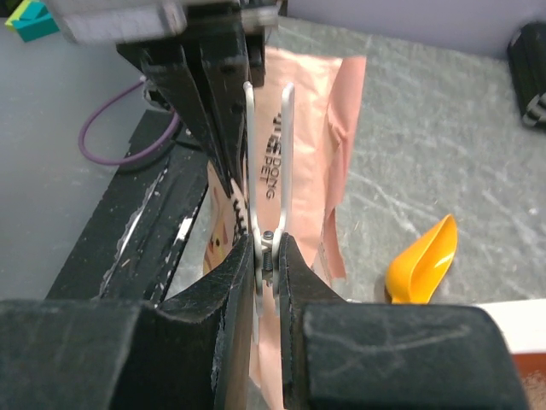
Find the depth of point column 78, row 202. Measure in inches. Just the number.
16.1

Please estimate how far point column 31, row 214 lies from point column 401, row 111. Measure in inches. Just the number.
21.0

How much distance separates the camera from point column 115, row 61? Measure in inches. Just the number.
21.1

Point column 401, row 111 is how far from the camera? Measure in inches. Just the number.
20.9

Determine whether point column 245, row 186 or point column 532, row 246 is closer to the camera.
point column 245, row 186

